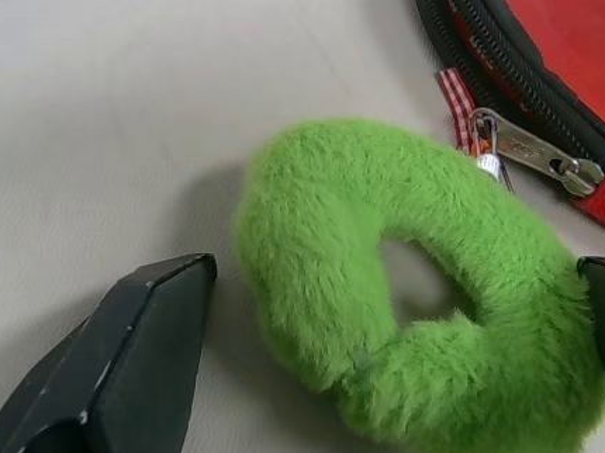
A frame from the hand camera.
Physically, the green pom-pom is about 73 millimeters in length.
